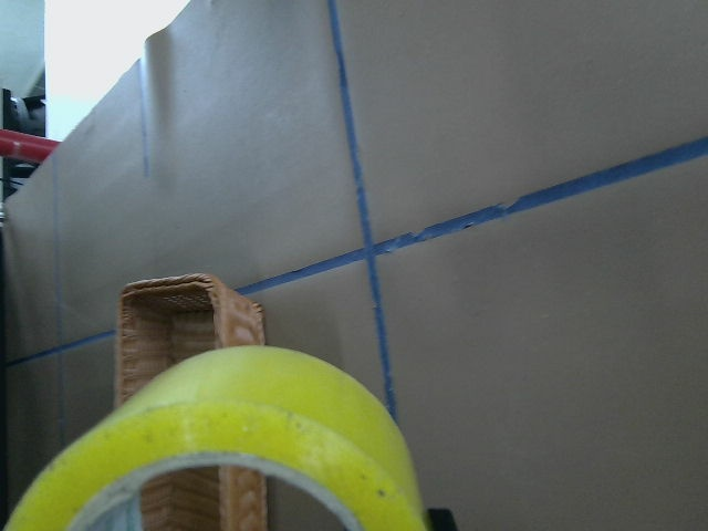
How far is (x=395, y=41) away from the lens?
43.1 cm

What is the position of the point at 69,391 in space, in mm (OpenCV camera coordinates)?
(-524, 233, 935)

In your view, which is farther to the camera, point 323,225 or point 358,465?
point 323,225

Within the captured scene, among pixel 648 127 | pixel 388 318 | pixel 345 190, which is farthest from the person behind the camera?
pixel 345 190

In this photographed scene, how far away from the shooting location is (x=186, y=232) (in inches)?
25.96

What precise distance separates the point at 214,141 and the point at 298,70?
6.42 inches

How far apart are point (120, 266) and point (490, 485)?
0.66 metres

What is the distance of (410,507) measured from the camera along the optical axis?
10.6 centimetres

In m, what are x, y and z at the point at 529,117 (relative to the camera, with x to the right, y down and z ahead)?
(0.118, -0.099, 0.346)

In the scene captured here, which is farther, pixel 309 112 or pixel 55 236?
pixel 55 236

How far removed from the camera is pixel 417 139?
0.41 metres

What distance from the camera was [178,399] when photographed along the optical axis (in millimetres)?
112

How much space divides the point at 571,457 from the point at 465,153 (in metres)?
0.22

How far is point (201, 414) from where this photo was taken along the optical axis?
11.0 cm

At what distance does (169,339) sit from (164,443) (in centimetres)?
57.7

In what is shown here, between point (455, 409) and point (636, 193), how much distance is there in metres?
0.19

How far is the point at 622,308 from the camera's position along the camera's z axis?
0.30 m

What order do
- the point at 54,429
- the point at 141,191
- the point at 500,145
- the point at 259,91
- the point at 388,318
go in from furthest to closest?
the point at 54,429
the point at 141,191
the point at 259,91
the point at 388,318
the point at 500,145

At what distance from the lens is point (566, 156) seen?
1.074ft

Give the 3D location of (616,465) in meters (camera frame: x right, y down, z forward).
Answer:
(0.153, 0.118, 0.298)

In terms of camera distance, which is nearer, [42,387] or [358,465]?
[358,465]

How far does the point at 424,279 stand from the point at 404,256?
28mm

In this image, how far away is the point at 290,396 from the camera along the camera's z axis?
12.1 cm
